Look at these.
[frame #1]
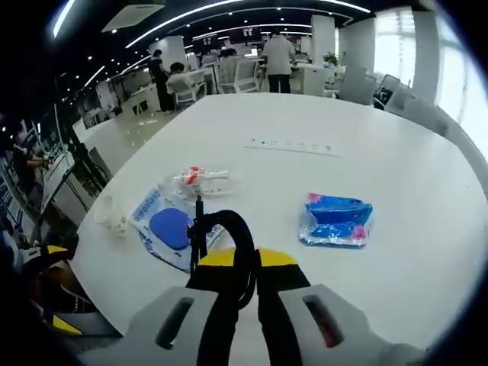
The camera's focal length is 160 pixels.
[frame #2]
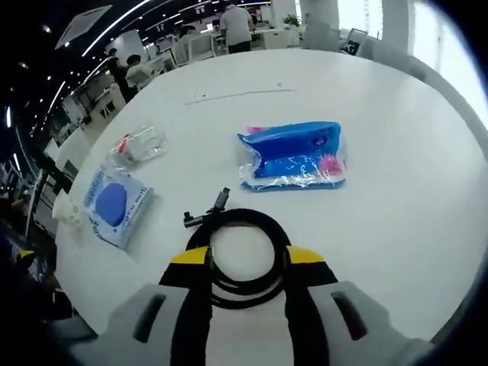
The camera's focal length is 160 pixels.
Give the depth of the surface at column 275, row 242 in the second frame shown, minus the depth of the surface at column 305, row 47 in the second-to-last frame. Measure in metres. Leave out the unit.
-3.22
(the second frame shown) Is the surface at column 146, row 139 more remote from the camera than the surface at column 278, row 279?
Yes.
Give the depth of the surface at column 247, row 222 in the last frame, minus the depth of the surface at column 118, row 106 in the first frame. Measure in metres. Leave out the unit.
-3.62
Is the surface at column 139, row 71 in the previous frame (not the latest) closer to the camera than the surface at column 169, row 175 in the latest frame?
No.
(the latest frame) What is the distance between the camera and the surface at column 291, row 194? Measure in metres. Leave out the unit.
0.21
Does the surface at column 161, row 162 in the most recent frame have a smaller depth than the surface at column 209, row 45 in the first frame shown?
Yes.
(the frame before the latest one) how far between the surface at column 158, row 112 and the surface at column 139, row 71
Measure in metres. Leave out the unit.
2.39
